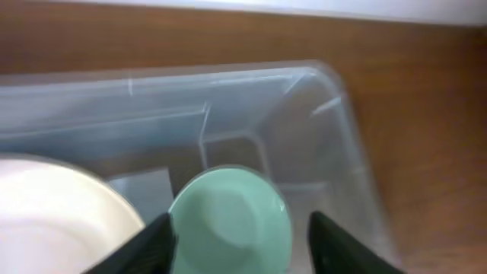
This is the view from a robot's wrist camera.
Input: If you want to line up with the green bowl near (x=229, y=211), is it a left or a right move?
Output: Left
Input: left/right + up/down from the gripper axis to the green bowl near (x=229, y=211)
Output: 1.5 cm left, 10.3 cm down
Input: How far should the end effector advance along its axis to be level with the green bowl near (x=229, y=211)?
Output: About 11.8 cm
